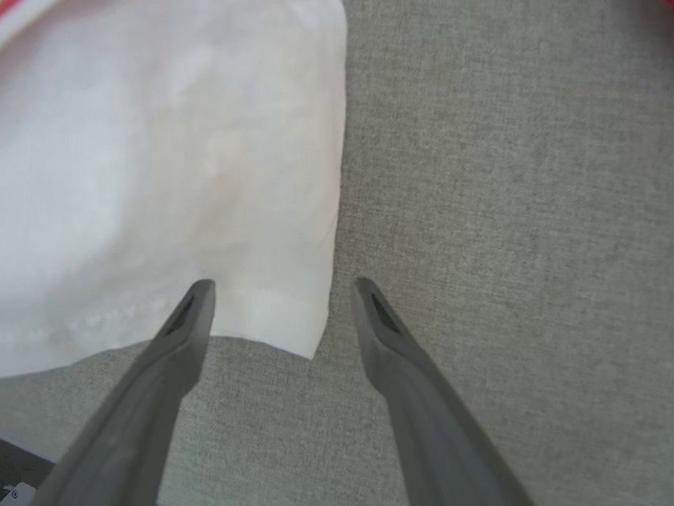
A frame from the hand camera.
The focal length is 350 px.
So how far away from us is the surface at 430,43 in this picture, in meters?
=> ~0.118m
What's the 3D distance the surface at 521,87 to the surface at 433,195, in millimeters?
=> ~44mm
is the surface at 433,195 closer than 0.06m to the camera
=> no
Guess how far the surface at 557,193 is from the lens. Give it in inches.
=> ~4.4in
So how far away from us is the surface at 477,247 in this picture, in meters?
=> ~0.112m
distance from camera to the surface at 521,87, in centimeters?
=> ~11.5cm
